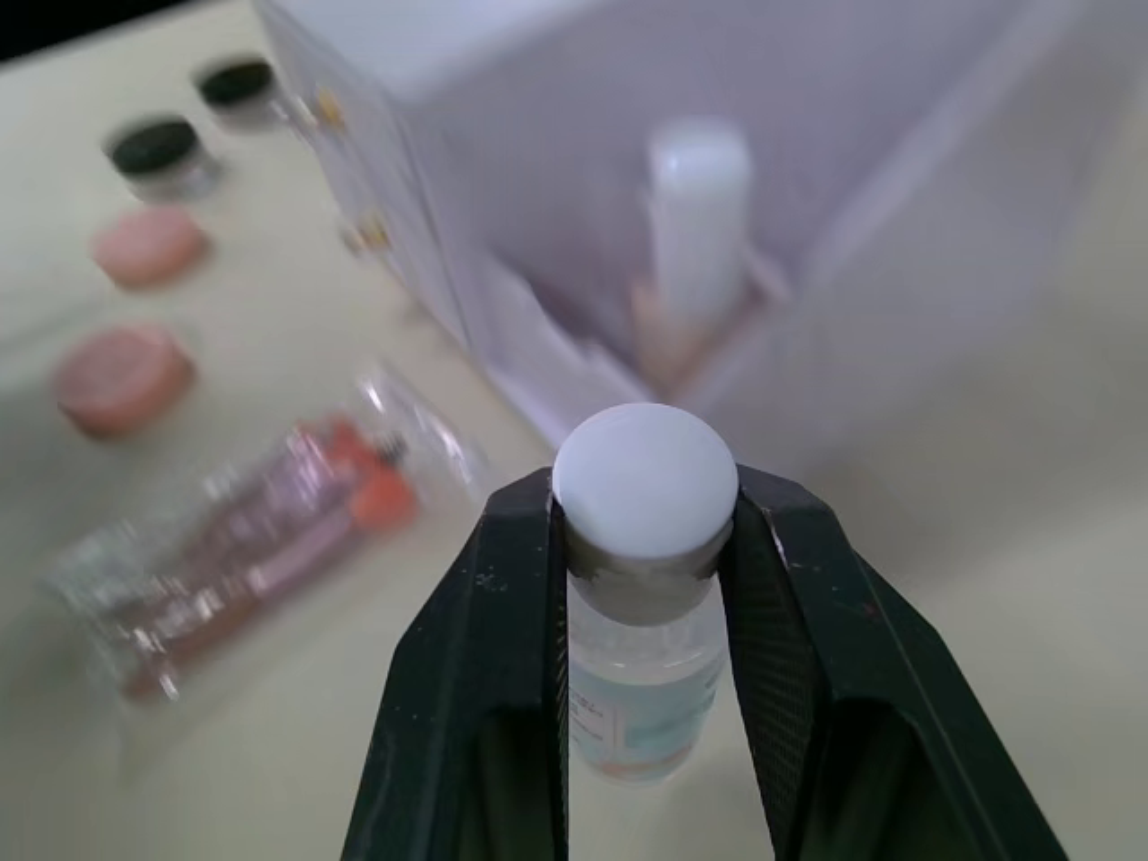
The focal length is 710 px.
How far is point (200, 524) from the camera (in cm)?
26.0
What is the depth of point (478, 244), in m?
0.24
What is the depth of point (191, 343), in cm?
33.6
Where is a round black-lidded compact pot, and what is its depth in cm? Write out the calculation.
Pixel: (156, 153)
Edges: (128, 184), (198, 134)
Size in the image = √((198 - 128)² + (184 - 134)²) = 86 px
Real size ≈ 5.4 cm
Depth = focal length · real size / size in the image = 710 · 5.4 / 86 = 44.6 cm
